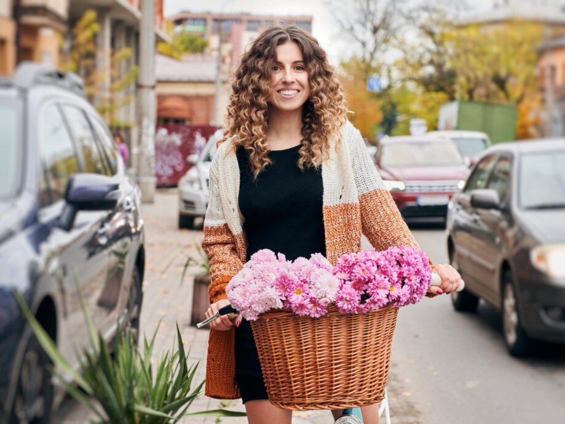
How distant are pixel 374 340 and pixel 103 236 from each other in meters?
2.69

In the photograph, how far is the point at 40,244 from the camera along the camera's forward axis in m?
3.99

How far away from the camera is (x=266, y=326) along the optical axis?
108 inches

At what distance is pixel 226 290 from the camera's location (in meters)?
2.80

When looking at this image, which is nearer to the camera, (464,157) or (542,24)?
(464,157)

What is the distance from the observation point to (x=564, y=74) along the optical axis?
3893 cm

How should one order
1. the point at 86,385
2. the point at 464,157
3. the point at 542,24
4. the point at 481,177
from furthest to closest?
the point at 542,24 > the point at 464,157 > the point at 481,177 > the point at 86,385

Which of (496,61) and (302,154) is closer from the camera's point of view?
(302,154)

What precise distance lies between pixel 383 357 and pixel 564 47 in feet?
122

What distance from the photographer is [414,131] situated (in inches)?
1461

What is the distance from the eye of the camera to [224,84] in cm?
7012

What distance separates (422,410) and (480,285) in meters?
2.79

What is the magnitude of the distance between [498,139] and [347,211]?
1502 inches

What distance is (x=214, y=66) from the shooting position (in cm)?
6486

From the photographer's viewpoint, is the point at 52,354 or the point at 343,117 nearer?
the point at 52,354

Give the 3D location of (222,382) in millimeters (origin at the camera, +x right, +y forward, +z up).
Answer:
(-198, 3209, -564)

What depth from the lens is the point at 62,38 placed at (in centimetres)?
1422

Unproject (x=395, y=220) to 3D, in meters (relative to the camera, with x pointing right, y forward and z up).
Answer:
(0.37, 3.16, -0.03)

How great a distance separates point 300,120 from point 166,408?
110cm

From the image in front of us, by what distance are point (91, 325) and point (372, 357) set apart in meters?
0.92

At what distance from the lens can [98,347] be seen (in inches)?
121

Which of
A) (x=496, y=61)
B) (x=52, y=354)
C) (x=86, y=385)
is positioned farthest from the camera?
(x=496, y=61)

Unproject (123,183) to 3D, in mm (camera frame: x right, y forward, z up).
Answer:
(-1027, 6267, 183)
